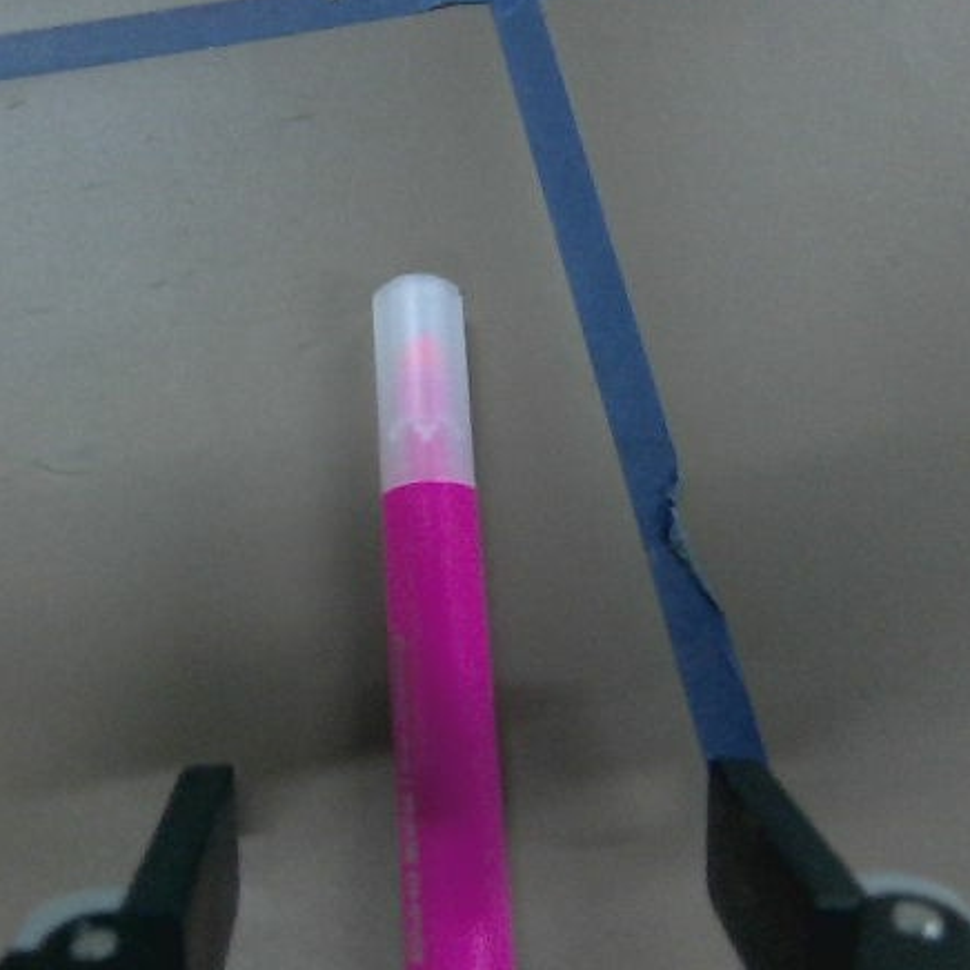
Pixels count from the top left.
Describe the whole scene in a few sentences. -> A pink pen with a translucent cap lies on a plain grayish-brown surface, pointing away from the camera. Strips of blue tape run across the top left and down the right side, meeting near the top. Two dark gripper fingers are visible at the bottom corners, on either side of the pen.
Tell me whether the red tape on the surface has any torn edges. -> The tape is blue, and one edge is torn.
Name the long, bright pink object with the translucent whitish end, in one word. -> Pen
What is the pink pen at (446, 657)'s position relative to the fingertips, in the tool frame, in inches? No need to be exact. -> 0 to the left, 1 up and 0 back
